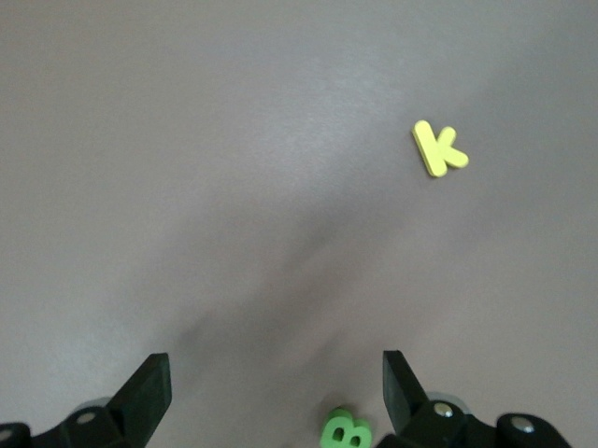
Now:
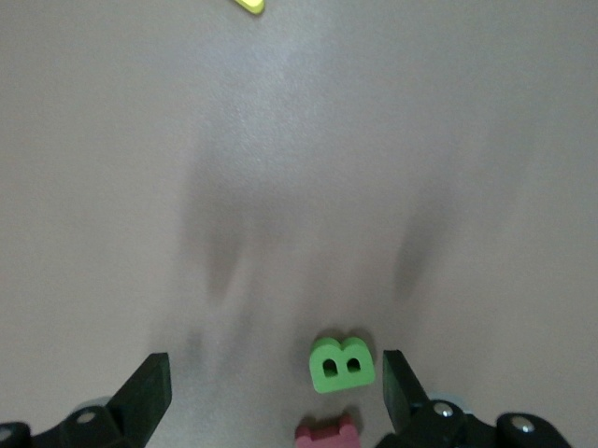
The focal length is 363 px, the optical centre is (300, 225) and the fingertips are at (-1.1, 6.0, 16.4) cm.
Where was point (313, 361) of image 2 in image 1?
[328, 425]
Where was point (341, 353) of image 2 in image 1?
[352, 428]
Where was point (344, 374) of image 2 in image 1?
[346, 443]
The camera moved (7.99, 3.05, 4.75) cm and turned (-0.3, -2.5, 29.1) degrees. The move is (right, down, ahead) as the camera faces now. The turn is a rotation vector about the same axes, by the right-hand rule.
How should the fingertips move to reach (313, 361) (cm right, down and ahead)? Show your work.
In image 1: (328, 425)
Lens distortion: small
With the camera's turn undone = (328, 425) rotated by (0.3, 2.5, -29.1) degrees = (437, 382)
Shift in x = 437 − 313 = 124 px
Pixels from centre = 437 − 300 = 137 px
Depth = (focal length × move right − pixels from centre × move ahead) / shift = (363 × 7.99 − 137 × 4.75) / 124 = (2900.37 − 650.75) / 124 = 2249.62 / 124 = 18.1 cm
Right of the camera = (x − centre x) × depth / focal length = (313 − 300) × 18.1 / 363 = 0.6 cm
Down from the camera = (y − centre y) × depth / focal length = (361 − 225) × 18.1 / 363 = 6.8 cm
From the fingertips = (right, down, depth) − fingertips = (0.6, 6.8, 18.1) − (-1.1, 6.0, 16.4) = (1.7, 0.8, 1.7) cm
Would closing now pinch that exact spot? no
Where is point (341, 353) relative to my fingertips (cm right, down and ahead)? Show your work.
In image 1: (352, 428)
Lens distortion: small
With the camera's turn undone = (352, 428) rotated by (0.3, 2.5, -29.1) degrees = (460, 373)
Shift in x = 460 − 341 = 119 px
Pixels from centre = 460 − 300 = 160 px
Depth = (focal length × move right − pixels from centre × move ahead) / shift = (363 × 7.99 − 160 × 4.75) / 119 = (2900.37 − 760) / 119 = 2140.37 / 119 = 18.0 cm
Right of the camera = (x − centre x) × depth / focal length = (341 − 300) × 18.0 / 363 = 2.0 cm
Down from the camera = (y − centre y) × depth / focal length = (353 − 225) × 18.0 / 363 = 6.3 cm
From the fingertips = (right, down, depth) − fingertips = (2.0, 6.3, 18.0) − (-1.1, 6.0, 16.4) = (3.1, 0.3, 1.6) cm
Would closing now pinch that exact spot? no
